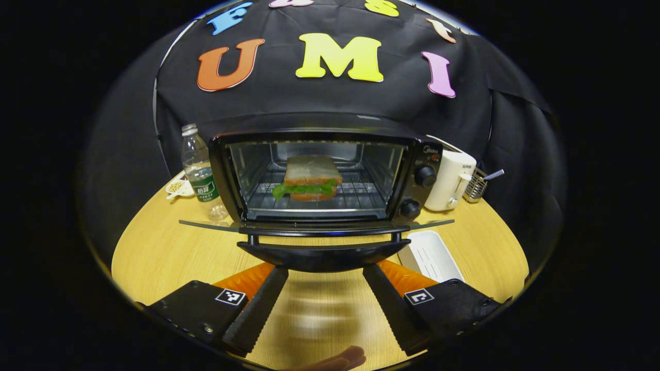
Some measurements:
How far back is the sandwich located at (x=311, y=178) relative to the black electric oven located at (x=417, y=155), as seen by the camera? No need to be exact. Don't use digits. seven centimetres
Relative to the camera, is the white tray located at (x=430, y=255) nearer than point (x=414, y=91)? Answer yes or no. yes
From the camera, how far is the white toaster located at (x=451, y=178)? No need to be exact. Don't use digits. twenty-six centimetres
